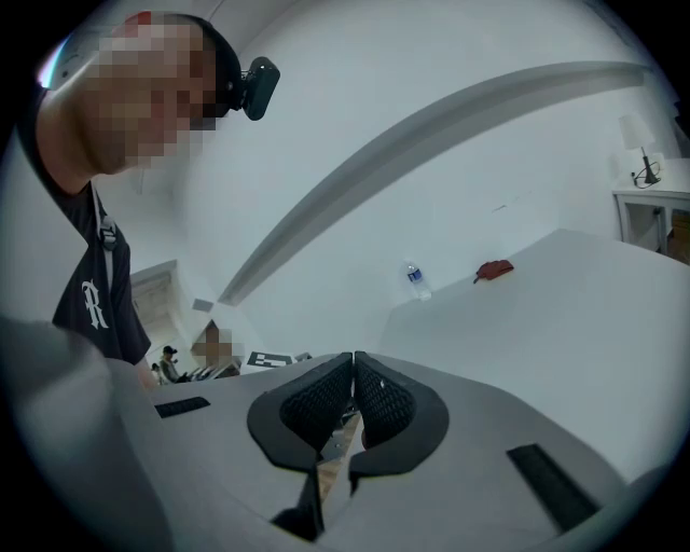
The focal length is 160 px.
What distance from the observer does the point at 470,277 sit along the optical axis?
0.644 meters

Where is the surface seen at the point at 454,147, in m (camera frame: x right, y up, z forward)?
(0.444, 0.520, 0.500)

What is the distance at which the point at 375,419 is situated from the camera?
7.2 centimetres

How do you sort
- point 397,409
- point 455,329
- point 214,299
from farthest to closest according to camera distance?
point 214,299, point 455,329, point 397,409

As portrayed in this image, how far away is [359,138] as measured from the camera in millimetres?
503

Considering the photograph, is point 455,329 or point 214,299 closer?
point 455,329

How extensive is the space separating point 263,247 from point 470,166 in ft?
3.680

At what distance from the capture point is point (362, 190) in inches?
27.51

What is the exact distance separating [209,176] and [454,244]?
1.573m

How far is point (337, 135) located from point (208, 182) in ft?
3.392

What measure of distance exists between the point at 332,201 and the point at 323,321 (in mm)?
751

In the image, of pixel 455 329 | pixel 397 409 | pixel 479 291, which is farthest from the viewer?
pixel 479 291

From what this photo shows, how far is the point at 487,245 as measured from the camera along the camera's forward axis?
0.583 metres

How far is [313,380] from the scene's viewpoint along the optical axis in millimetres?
72

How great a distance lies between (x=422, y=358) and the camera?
0.465 meters

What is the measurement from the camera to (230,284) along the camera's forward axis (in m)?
1.122

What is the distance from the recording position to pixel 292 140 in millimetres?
587

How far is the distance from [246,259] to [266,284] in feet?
0.901

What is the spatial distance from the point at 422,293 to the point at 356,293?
348mm

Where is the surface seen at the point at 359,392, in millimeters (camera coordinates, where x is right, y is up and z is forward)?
(8, -77, 91)

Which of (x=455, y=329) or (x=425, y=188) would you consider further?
(x=425, y=188)

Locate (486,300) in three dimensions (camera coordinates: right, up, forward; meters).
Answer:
(0.495, -0.097, 0.469)

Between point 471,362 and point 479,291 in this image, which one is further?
point 479,291
